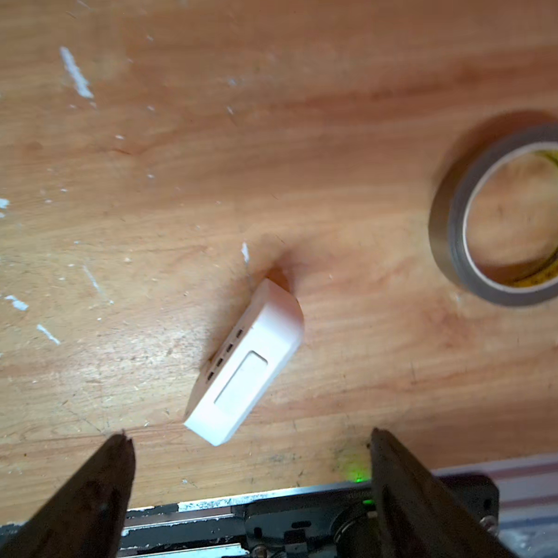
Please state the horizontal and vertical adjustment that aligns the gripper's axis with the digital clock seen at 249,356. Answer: 0.002 m left, 0.023 m down
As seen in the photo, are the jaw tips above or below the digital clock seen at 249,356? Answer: below
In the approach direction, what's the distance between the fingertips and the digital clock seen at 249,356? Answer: roughly 0.067 m
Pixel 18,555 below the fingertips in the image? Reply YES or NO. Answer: YES
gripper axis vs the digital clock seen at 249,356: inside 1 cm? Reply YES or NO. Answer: NO
